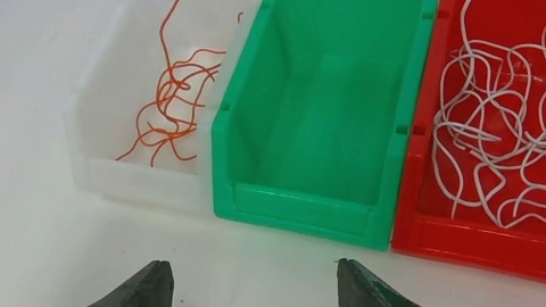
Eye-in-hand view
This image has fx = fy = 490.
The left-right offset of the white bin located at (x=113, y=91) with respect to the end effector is 11.2 centimetres to the left.
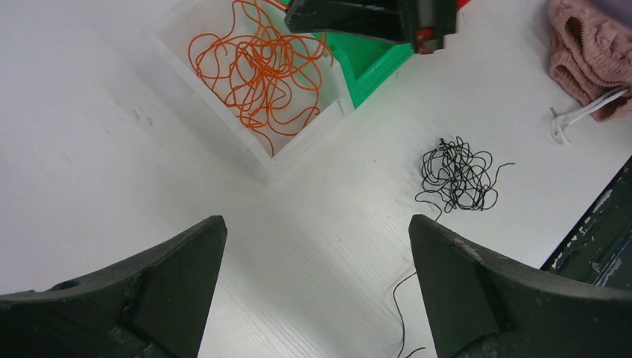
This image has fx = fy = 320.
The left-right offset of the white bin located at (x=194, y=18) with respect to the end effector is 12.0 centimetres to the left.
